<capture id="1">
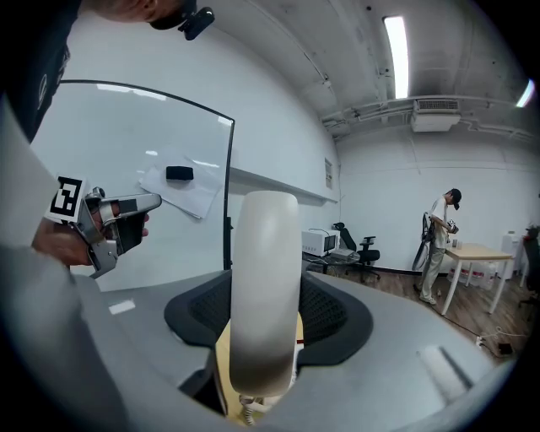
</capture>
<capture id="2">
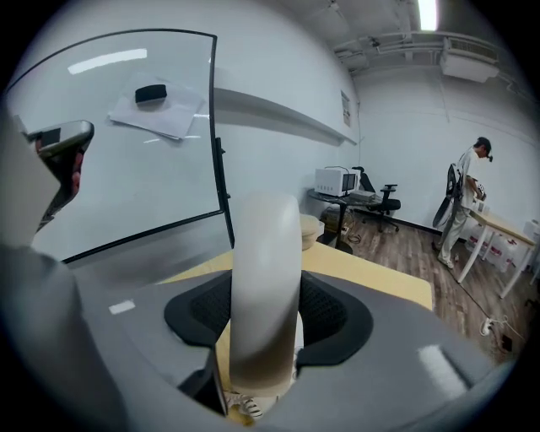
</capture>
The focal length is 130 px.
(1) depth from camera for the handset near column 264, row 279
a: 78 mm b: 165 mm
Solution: a
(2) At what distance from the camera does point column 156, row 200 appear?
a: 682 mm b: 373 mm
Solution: b
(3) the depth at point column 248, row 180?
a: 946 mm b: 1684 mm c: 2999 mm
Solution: a
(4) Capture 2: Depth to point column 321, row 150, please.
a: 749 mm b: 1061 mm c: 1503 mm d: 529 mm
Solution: c
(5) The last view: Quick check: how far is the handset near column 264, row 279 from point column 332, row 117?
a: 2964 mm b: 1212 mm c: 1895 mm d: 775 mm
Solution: c
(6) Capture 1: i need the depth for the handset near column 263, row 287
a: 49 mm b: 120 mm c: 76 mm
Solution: c
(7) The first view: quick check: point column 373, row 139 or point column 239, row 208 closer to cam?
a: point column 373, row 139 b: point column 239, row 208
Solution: b
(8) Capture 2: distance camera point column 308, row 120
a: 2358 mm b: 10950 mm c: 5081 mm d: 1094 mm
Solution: d
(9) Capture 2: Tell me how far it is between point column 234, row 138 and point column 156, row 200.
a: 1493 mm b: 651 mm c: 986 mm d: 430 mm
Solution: b
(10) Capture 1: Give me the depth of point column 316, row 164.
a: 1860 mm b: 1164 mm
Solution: a
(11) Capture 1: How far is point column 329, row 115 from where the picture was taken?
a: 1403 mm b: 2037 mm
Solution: b
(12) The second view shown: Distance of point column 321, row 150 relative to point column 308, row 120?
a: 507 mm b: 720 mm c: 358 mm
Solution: a
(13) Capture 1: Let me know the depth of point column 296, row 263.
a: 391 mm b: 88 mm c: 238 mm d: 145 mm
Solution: b
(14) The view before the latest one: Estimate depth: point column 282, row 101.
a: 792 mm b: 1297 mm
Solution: b
